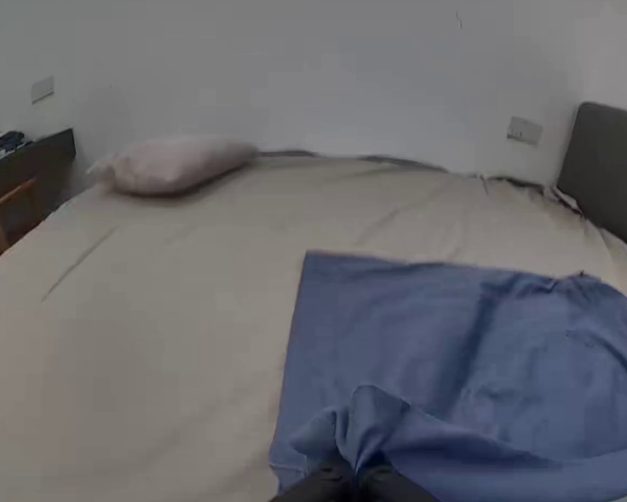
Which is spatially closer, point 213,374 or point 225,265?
point 213,374

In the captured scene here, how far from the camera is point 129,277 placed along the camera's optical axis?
457mm

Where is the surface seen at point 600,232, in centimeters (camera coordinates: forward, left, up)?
(81.1, -102.4, 13.6)

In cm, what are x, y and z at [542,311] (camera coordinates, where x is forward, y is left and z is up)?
(36.4, -33.3, -7.4)

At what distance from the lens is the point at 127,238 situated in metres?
0.586

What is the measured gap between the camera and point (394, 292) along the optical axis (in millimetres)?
382

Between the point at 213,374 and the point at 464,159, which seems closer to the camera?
the point at 213,374

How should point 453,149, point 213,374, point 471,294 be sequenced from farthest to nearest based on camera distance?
point 453,149 > point 471,294 > point 213,374

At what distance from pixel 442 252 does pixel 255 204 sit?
423mm

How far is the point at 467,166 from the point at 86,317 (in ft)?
4.544

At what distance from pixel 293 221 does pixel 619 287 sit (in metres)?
0.748

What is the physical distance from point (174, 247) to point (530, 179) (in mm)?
1462

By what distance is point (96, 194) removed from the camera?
2.990ft

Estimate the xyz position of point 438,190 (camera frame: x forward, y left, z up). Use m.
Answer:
(0.915, -0.381, 0.201)

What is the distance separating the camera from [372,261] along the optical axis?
0.465m

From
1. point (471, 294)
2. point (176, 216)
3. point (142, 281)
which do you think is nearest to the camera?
point (471, 294)

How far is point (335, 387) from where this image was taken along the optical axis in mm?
257

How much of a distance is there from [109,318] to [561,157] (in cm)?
171.9

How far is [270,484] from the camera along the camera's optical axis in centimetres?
19.1

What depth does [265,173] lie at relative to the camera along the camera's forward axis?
969 millimetres

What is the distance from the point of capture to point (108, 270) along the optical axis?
1.569 ft

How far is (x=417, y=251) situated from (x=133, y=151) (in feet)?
2.771
